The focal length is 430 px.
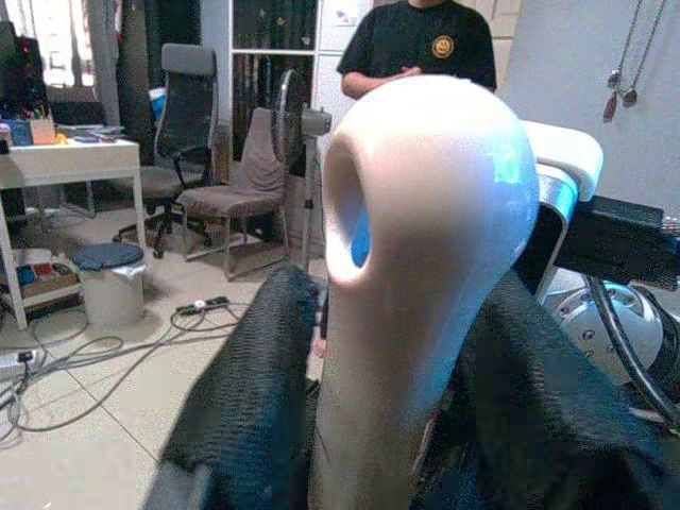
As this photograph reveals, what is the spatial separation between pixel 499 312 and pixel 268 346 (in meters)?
0.042

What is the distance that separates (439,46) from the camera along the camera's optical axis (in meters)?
1.197

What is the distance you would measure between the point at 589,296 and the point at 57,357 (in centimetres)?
152.8

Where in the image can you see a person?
(417,43)

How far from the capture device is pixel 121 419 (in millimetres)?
1185

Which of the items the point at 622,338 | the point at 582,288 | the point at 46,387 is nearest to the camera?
the point at 622,338

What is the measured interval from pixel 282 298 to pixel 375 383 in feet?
0.080

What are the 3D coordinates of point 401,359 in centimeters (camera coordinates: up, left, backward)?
(-1.9, -1.0, -7.7)

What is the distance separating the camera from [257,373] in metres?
0.072

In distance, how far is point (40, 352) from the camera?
1.352m

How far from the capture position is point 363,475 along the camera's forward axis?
0.303 ft

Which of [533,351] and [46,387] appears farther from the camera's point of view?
[46,387]

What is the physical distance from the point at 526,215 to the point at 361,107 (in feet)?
0.112

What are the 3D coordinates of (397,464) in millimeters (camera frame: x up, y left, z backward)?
(-45, -11, -92)

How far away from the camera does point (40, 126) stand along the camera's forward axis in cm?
141.6

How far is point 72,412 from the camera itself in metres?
1.184

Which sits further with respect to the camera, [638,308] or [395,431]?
[638,308]

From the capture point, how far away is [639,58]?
114.5 cm

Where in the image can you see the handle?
(425, 244)
